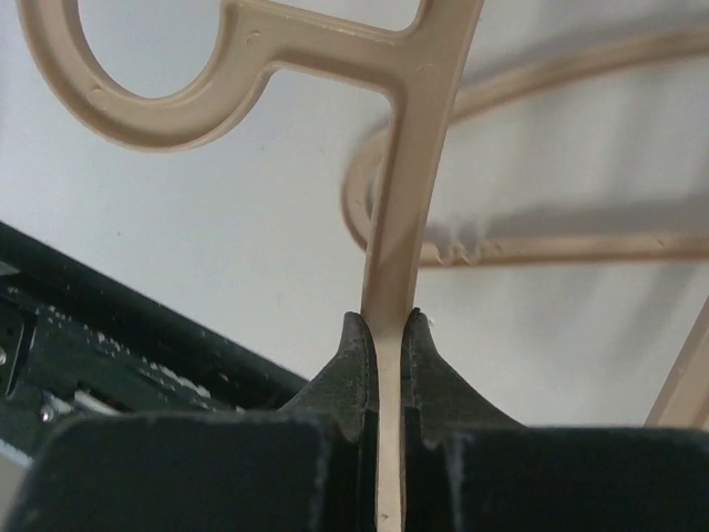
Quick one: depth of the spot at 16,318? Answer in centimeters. 35.5
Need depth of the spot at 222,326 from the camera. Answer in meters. 0.323
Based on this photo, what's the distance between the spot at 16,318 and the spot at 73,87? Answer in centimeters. 27.9
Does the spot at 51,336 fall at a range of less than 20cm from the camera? no
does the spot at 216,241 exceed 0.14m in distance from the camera yes
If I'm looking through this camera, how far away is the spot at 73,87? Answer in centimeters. 14.2
